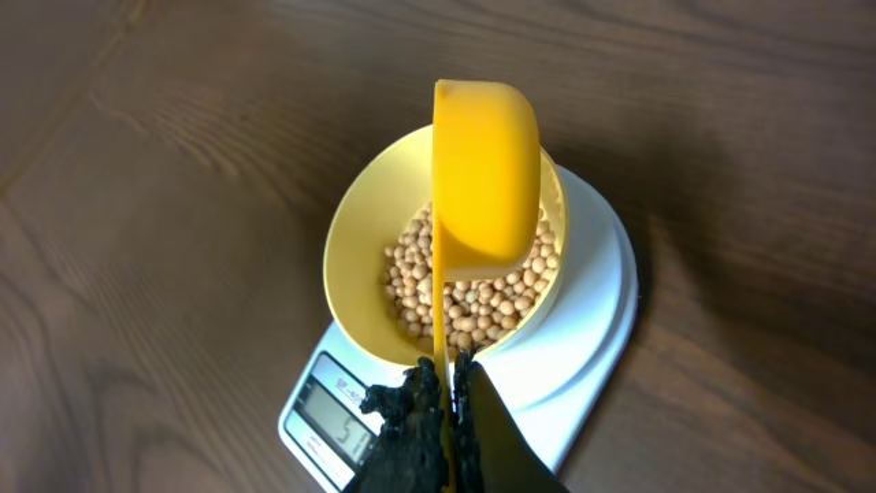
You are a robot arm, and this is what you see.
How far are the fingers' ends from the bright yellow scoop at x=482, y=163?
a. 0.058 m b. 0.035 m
a.
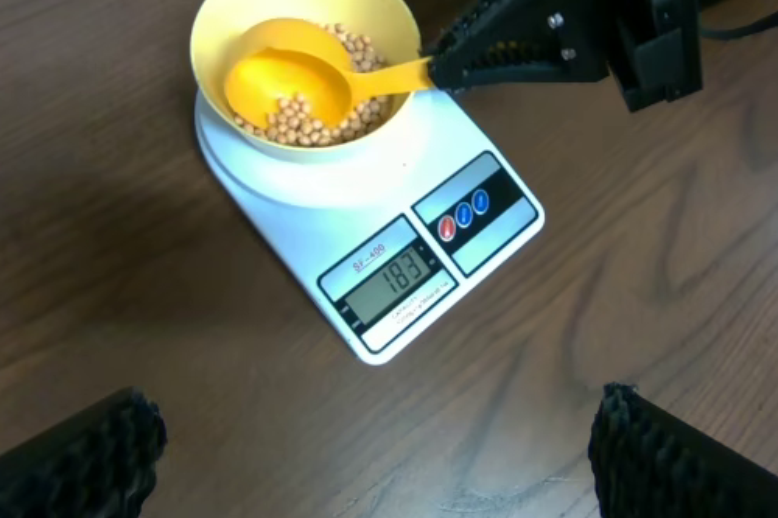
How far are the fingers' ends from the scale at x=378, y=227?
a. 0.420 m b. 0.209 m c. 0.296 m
b.
